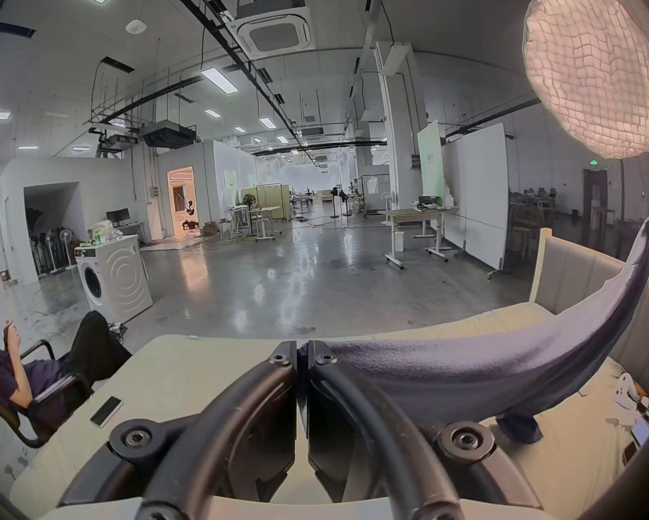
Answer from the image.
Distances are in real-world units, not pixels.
The spot at pixel (248, 242) and the spot at pixel (188, 124) sit about 14 ft from each other.
The depth at the spot at pixel (397, 298) is 7 ft.
The camera is separated from the spot at pixel (237, 326) by 6 ft.
Looking through the camera, the spot at pixel (188, 124) is about 18 ft away.
The distance from the camera to the spot at pixel (248, 242) exceeds that to the spot at pixel (462, 166) by 7 ft.
The z-distance from the camera to the spot at pixel (257, 315) is 7 ft.
The direct distance between the spot at pixel (237, 326) and the spot at pixel (135, 211) works out to 21 ft.
The vector from the spot at pixel (397, 298) to the spot at pixel (462, 166) has a length of 8 ft.
